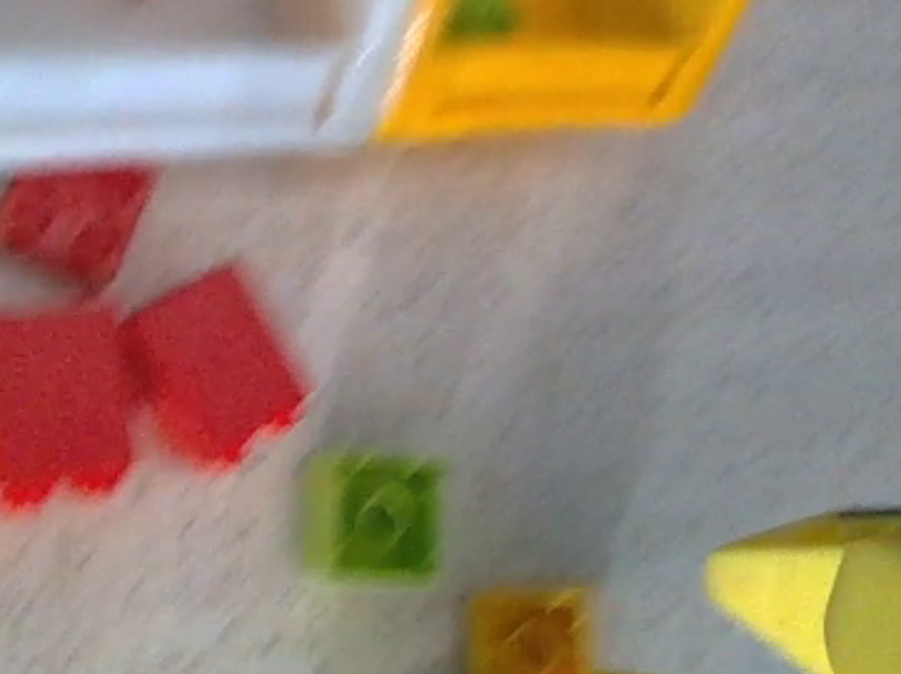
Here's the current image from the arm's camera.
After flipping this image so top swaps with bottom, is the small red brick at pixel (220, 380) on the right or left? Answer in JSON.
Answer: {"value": "left"}
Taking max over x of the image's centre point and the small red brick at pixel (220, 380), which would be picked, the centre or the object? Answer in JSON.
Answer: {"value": "the centre"}
